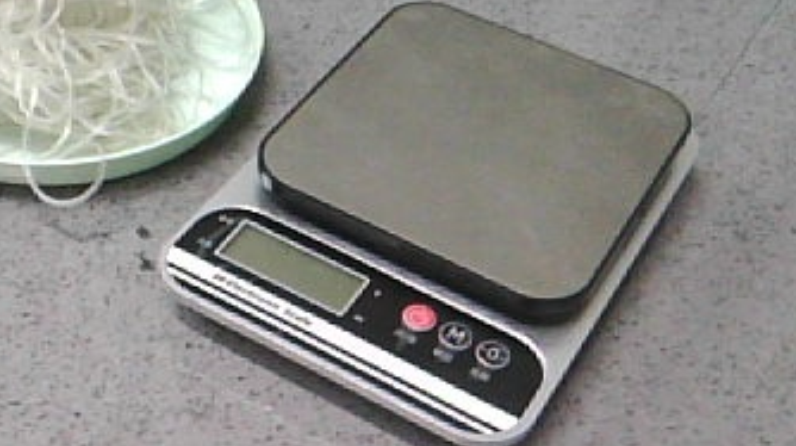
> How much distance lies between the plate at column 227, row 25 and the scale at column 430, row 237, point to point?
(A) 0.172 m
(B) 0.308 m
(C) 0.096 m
(A)
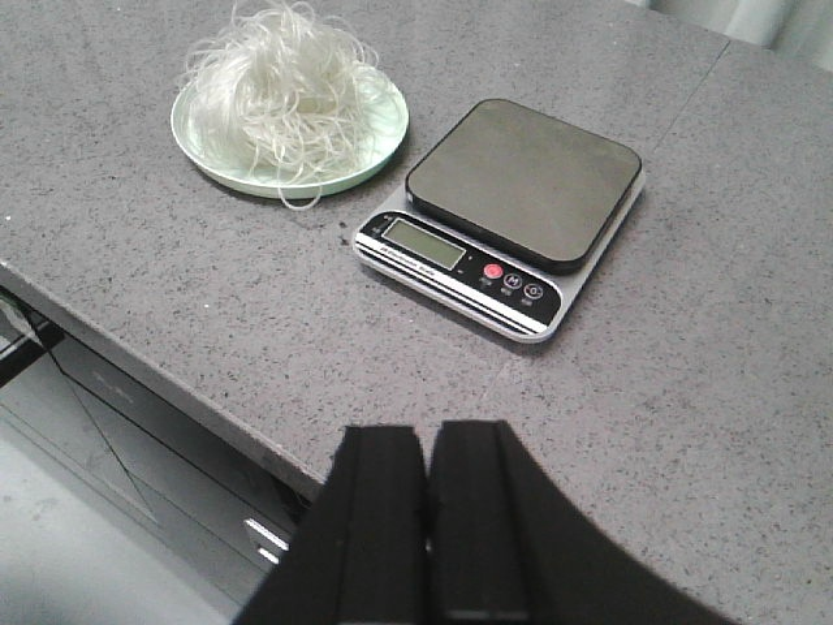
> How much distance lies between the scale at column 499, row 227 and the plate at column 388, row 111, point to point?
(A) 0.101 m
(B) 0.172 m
(B)
